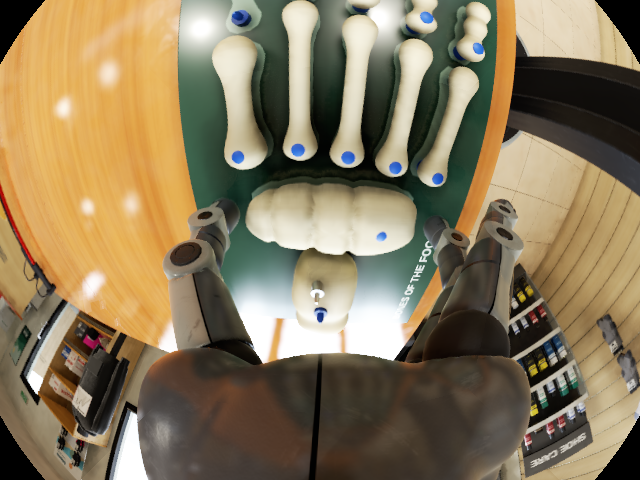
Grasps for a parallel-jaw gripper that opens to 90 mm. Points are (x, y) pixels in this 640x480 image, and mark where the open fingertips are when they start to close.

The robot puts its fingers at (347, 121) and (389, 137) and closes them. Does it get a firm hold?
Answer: No

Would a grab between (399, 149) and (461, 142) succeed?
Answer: No

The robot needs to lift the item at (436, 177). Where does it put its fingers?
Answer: [[421, 115], [460, 133]]

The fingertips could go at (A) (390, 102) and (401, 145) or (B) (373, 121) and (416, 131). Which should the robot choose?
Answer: B

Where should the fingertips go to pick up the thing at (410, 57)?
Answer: [[374, 100], [423, 114]]

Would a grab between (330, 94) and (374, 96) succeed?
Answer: Yes

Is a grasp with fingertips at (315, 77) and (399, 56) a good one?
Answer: No

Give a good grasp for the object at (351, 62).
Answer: [[325, 88], [379, 95]]

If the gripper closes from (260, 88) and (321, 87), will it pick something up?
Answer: No

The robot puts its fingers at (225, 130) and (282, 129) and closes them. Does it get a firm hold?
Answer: Yes

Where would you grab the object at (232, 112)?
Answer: [[220, 106], [274, 97]]

